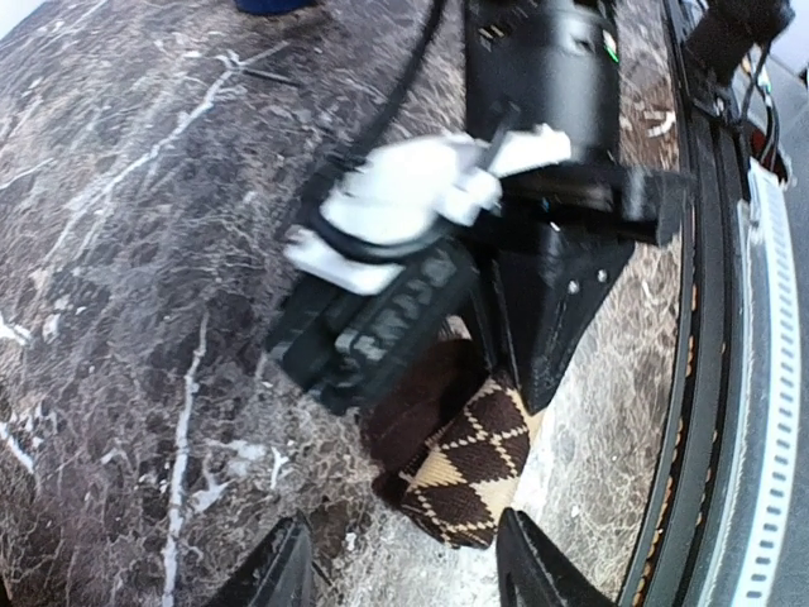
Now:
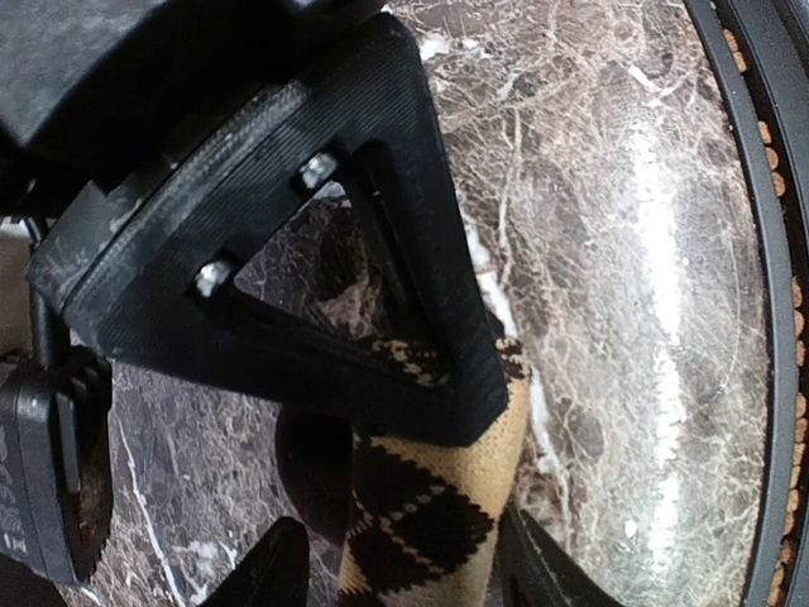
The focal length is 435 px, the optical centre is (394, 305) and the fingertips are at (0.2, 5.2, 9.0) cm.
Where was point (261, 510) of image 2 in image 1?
[335, 431]
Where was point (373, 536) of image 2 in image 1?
[485, 443]
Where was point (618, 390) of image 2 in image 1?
[588, 430]
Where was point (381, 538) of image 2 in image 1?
[490, 444]
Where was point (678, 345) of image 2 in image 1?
[620, 420]
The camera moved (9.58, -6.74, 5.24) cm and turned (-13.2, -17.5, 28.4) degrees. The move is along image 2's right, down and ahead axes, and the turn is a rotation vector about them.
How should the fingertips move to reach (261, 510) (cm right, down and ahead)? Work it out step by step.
Same point in image 1: (335, 431)
Lens distortion: large, but it mostly cancels out here
Corrected for the turn = (335, 431) rotated by (13.2, 17.5, -28.4) degrees = (506, 312)
Parallax in x = 506 - 261 = 245 px
Pixels from centre = 506 - 394 = 112 px
Depth = (focal length · move right - pixels from centre · move ahead) / parallax = (435 · 9.58 - 112 · 5.24) / 245 = (4167.3 - 586.88) / 245 = 3580.42 / 245 = 14.6 cm
Right of the camera ≈ -5.0 cm
Down from the camera ≈ 7.7 cm
Offset = (right, down, depth) - fingertips = (-5.0, 7.7, 14.6) - (0.2, 5.2, 9.0) = (-5.2, 2.5, 5.6) cm
If I closed now, would that point be between the fingertips? no
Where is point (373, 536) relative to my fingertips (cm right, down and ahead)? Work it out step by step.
Same point in image 1: (485, 443)
Lens distortion: large, but it mostly cancels out here
Corrected for the turn = (485, 443) rotated by (13.2, 17.5, -28.4) degrees = (665, 253)
Parallax in x = 665 - 373 = 292 px
Pixels from centre = 665 - 394 = 271 px
Depth = (focal length · move right - pixels from centre · move ahead) / parallax = (435 · 9.58 - 271 · 5.24) / 292 = (4167.3 - 1420.04) / 292 = 2747.26 / 292 = 9.4 cm
Right of the camera ≈ -0.5 cm
Down from the camera ≈ 5.5 cm
Offset = (right, down, depth) - fingertips = (-0.5, 5.5, 9.4) - (0.2, 5.2, 9.0) = (-0.7, 0.3, 0.4) cm
If I closed now, would that point be between the fingertips? yes
